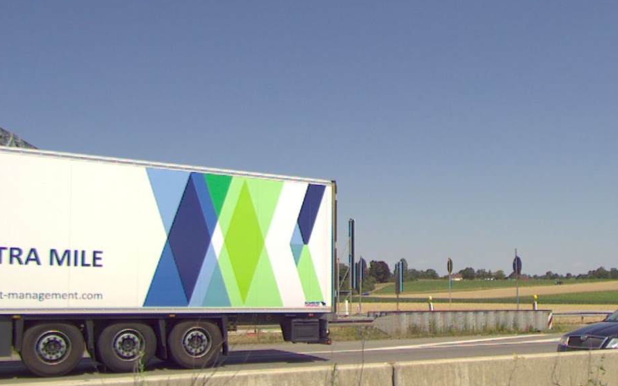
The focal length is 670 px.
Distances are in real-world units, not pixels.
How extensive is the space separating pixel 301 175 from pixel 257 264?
218 centimetres

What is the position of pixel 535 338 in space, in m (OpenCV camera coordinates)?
(6.83, 4.18, 19.18)

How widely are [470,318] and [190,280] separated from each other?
14.7m

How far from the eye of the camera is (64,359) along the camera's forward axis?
1460cm

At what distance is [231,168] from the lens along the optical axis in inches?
570

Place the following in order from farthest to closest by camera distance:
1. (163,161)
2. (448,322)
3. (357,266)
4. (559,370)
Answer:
(448,322), (357,266), (163,161), (559,370)

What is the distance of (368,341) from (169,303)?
7378 millimetres

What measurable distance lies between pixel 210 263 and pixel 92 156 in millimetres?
2935

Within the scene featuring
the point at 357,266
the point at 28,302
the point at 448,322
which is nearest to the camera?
the point at 28,302

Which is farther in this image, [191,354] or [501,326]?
[501,326]

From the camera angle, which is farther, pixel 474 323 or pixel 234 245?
pixel 474 323

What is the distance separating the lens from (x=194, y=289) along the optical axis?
1378cm

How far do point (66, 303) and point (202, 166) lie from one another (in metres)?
3.67

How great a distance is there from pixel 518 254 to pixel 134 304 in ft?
64.4

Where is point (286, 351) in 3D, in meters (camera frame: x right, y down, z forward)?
(-0.53, 3.73, 16.26)

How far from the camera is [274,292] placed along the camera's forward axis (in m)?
14.4

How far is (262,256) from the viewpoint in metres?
14.4

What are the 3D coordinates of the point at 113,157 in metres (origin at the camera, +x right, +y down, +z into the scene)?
(-3.71, -0.62, 13.56)

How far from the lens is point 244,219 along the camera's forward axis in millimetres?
14376

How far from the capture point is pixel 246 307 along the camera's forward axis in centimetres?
1421

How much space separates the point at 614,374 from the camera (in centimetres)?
608

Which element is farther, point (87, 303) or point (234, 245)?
point (234, 245)

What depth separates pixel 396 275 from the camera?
35.3m
